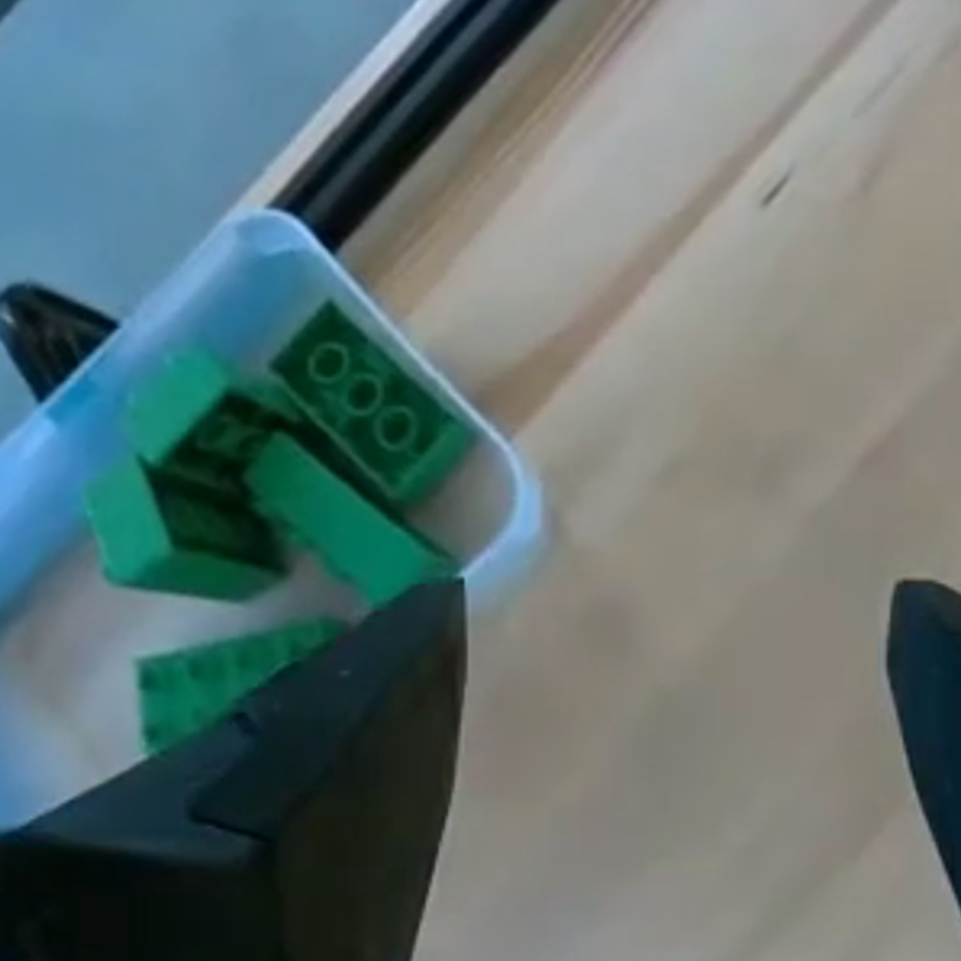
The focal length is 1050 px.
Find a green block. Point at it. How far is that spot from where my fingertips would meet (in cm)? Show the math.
Where the fingertips would meet: pixel (697, 634), depth ≈ 11.0 cm
Green block: pixel (395, 430), depth ≈ 32.6 cm
Forward = object depth - fingertip depth = 32.6 - 11.0 = 21.6 cm
Right of the fingertips ≈ -7.4 cm
Down from the fingertips ≈ -2.6 cm
Distance = √(forward² + right² + down²) = √(21.6² + (-7.4)² + (-2.6)²) = 23.0 cm
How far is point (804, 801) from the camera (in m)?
0.295
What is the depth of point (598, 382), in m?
0.335
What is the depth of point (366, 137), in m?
0.355
